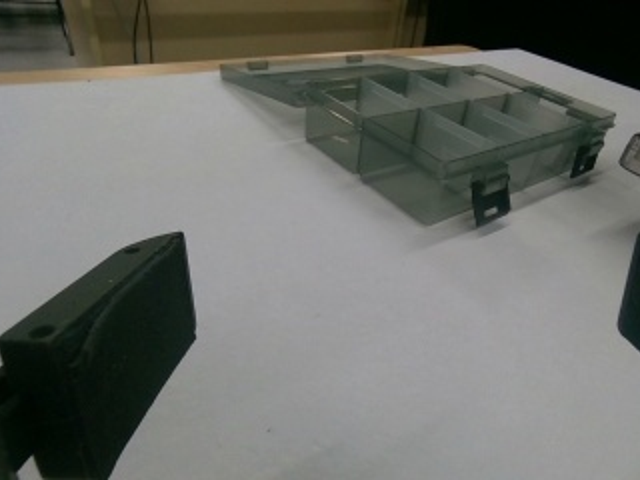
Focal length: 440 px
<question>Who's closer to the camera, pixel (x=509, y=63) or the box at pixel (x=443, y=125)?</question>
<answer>box at pixel (x=443, y=125)</answer>
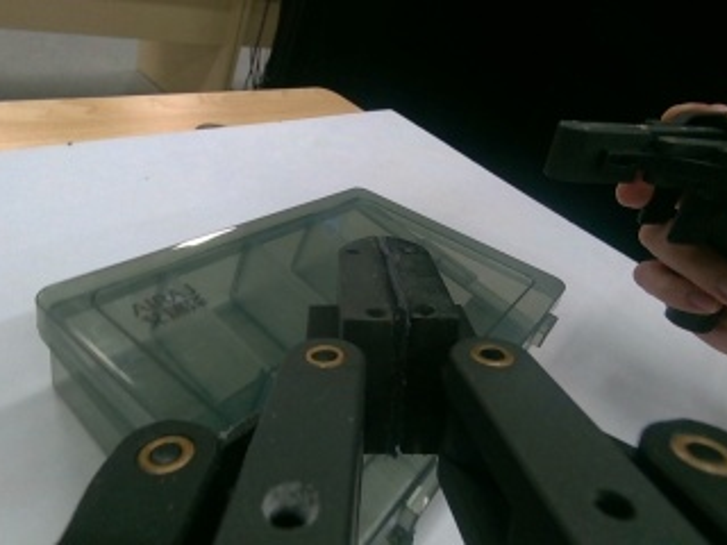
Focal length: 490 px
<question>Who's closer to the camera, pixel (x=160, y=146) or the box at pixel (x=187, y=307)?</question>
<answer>box at pixel (x=187, y=307)</answer>
